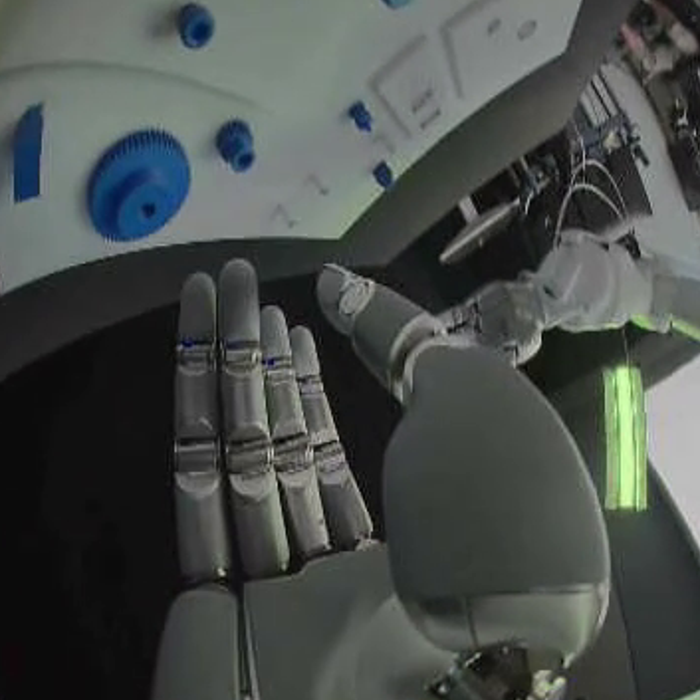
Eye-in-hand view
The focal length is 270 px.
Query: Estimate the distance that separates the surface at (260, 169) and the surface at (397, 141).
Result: About 15.8cm, straight-line.
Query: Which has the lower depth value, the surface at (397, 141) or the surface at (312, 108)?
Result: Looks like the surface at (312, 108).
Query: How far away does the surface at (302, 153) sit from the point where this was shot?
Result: Approximately 20.6cm.
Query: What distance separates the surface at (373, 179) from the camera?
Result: Roughly 31.8cm.
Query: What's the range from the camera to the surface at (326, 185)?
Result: Looks like 27.1cm.
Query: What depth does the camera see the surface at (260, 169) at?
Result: Approximately 19.3cm.
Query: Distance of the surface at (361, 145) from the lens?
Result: It's 24.3cm away.
